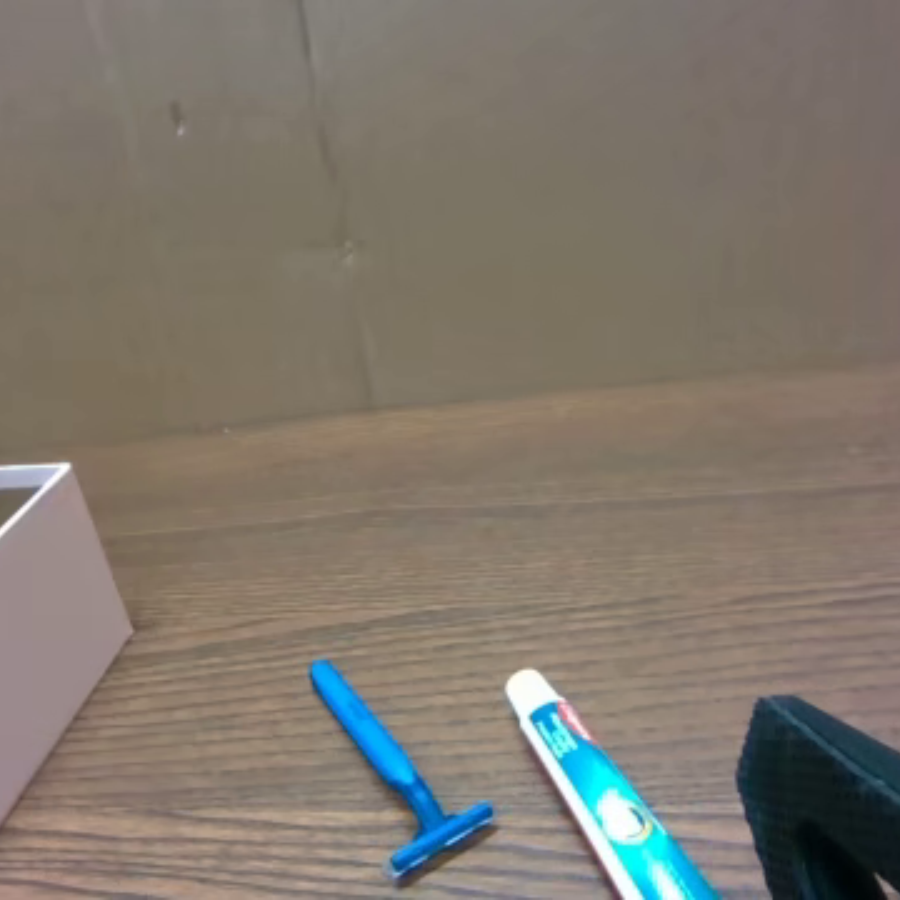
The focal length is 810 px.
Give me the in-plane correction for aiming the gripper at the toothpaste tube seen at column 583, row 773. Right 8 cm, down 15 cm.
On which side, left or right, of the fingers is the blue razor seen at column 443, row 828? Right.
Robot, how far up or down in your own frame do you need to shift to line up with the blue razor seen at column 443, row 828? Down 17 cm.
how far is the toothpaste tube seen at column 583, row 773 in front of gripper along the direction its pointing 14 cm.
